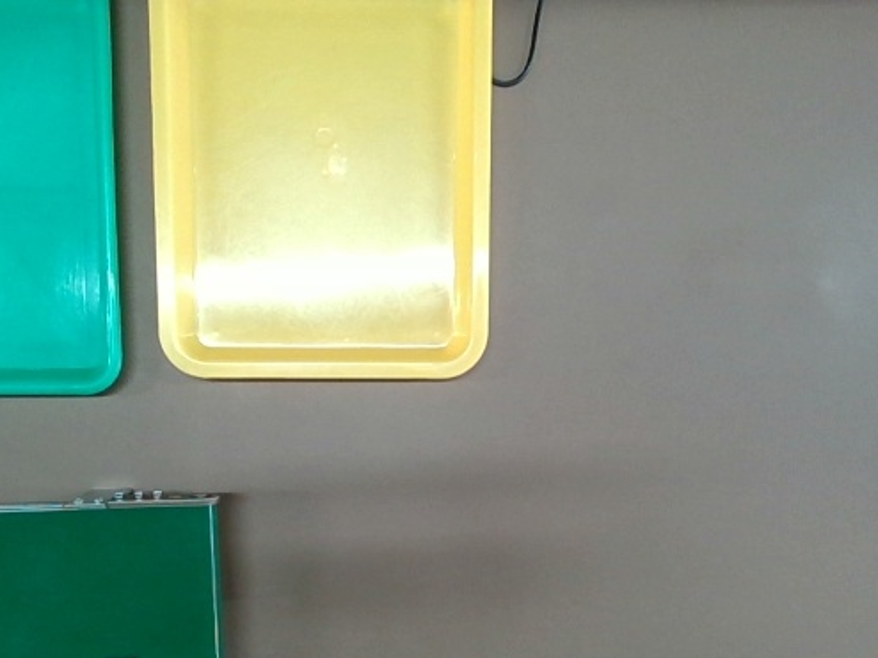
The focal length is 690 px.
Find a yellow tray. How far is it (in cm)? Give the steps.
Location: (324, 125)
Opposite edges: (157, 189), (487, 189)
Size in the image = 487 - 157 = 330 px
Real size ≈ 26.2 cm
Depth = focal length · real size / size in the image = 690 · 26.2 / 330 = 54.8 cm
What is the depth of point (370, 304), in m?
0.579
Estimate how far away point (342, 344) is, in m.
0.582
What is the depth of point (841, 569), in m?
0.625
